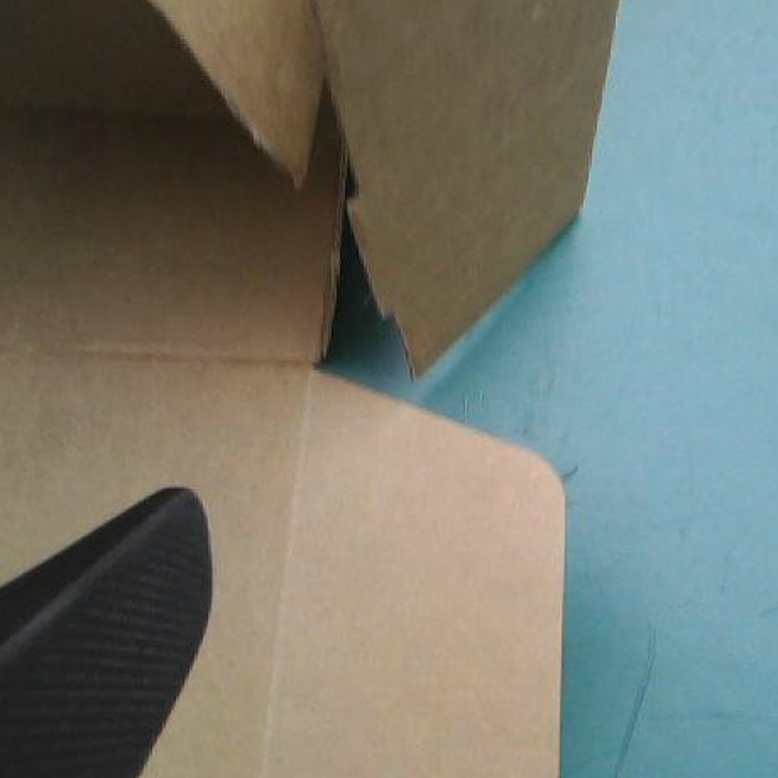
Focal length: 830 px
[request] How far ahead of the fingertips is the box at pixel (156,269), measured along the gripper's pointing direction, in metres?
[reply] 0.207 m.
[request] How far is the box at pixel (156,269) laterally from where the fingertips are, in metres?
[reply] 0.137 m left.
